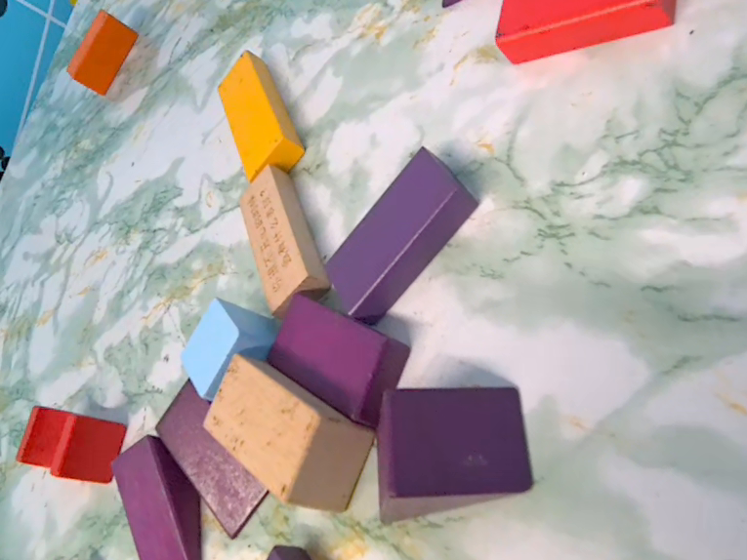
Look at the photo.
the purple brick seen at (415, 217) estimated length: 0.060 m
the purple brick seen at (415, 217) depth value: 0.236 m
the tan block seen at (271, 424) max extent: 0.061 m
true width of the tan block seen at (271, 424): 0.032 m
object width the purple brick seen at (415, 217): 0.030 m
